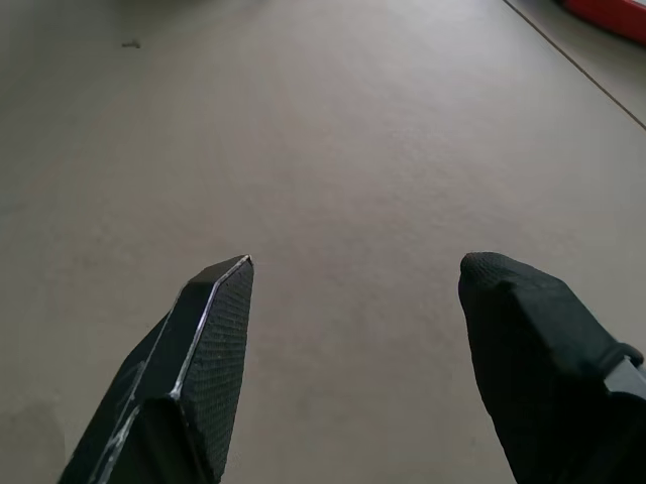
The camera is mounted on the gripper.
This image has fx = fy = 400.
- camera-to-pixel <119, 236> distance: 170 mm
- pixel <460, 19> z distance from camera: 251 mm
- range to pixel <353, 40>: 233 mm
- shallower of pixel <304, 19> and pixel <284, 167>: Pixel <284, 167>
- pixel <588, 92> distance to camera: 237 mm
- pixel <553, 342> range from camera: 60 mm
- d(pixel <460, 19>, pixel <588, 92>): 89 mm
